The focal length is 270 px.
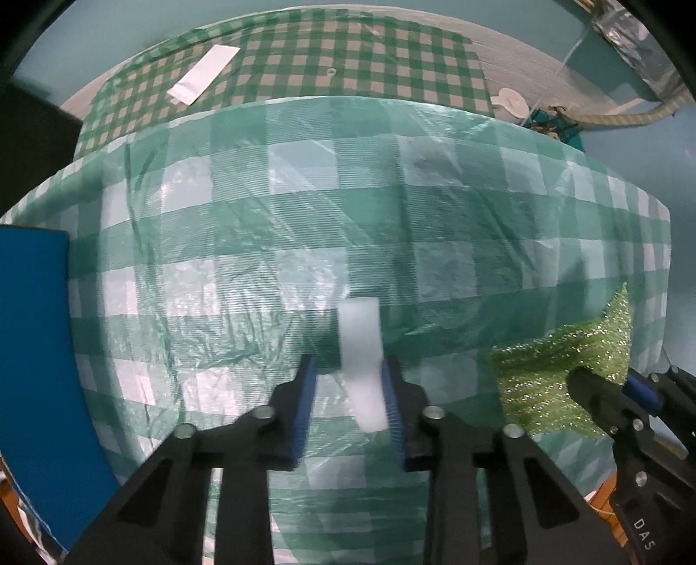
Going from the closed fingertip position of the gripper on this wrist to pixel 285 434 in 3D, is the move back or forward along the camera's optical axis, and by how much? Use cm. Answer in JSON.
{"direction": "back", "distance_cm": 5.9}

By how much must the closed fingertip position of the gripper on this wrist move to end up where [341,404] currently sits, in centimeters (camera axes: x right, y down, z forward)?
(-0.3, 2.5, 0.3)

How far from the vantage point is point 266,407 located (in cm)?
8.0

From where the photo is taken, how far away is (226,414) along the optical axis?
0.433ft

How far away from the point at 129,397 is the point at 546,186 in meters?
0.318

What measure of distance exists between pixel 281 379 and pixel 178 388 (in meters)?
0.068

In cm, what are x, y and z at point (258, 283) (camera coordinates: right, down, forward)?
(-4.4, -0.5, 12.8)

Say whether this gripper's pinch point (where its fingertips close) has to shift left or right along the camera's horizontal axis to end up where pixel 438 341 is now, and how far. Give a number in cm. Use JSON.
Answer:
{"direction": "right", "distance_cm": 4.9}

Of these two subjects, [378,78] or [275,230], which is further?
[378,78]

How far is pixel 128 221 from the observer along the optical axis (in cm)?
12.1

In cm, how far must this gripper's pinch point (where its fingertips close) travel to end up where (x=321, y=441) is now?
5.2

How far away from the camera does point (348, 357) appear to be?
12.3cm

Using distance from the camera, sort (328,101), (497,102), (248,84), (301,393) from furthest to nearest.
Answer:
1. (497,102)
2. (248,84)
3. (328,101)
4. (301,393)

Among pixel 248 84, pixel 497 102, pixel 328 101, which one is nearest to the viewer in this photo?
pixel 328 101

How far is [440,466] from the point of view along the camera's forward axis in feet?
0.178

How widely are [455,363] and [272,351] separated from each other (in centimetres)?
9.8

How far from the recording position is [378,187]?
0.127 metres

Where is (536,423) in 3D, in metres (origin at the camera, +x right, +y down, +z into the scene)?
(0.102, 0.071, 0.104)

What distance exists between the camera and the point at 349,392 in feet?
0.408

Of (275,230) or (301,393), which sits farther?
(275,230)

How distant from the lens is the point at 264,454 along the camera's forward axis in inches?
2.47

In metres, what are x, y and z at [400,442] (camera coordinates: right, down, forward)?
(0.017, 0.046, 0.071)

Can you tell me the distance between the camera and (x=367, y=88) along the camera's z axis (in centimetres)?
44.1

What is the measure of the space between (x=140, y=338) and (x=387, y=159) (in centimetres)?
17.7

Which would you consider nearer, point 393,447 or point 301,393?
point 301,393

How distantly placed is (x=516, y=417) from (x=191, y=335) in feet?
0.603

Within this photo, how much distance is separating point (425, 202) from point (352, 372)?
9.3 centimetres
